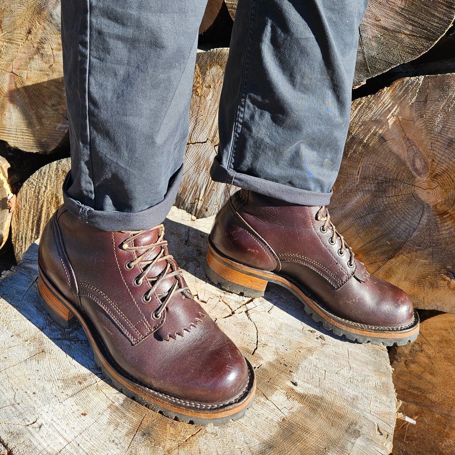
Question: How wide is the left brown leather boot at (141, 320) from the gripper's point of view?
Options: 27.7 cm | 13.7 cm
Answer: 13.7 cm

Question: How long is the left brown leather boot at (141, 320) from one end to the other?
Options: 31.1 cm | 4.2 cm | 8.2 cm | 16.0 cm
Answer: 31.1 cm

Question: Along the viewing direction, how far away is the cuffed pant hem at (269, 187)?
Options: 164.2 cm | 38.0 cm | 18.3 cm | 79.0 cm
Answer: 79.0 cm

